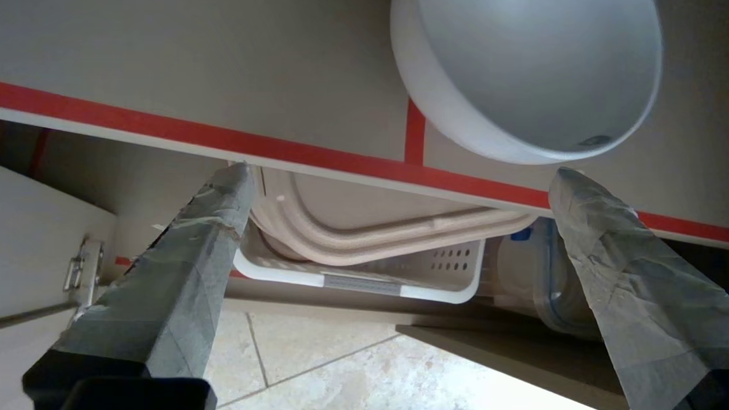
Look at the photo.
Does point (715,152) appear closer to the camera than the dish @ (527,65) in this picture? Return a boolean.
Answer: False
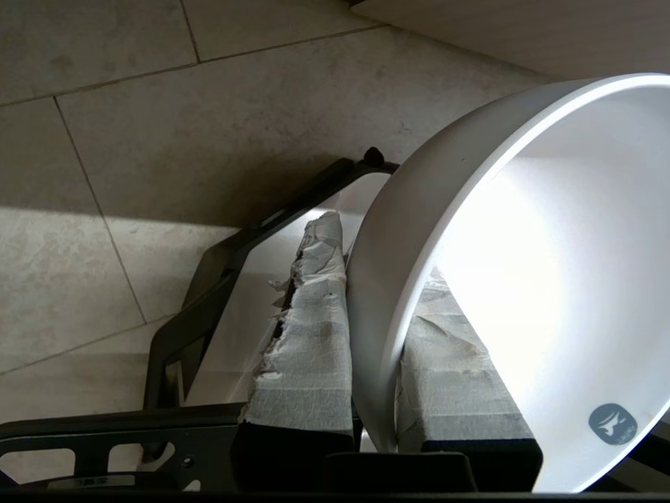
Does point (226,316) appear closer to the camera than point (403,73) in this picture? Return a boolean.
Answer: True
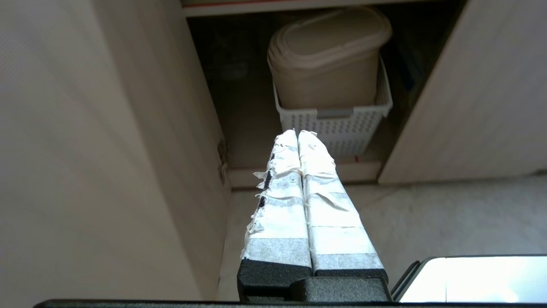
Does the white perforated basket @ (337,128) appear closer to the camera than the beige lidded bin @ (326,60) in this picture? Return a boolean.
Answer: False
